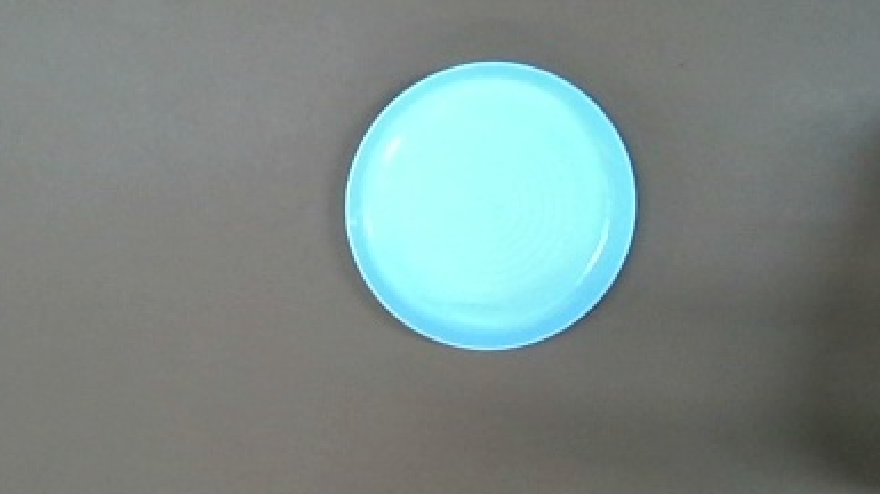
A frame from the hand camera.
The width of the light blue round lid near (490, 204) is 185 millimeters.
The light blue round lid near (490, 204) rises 15 millimeters from the work surface.
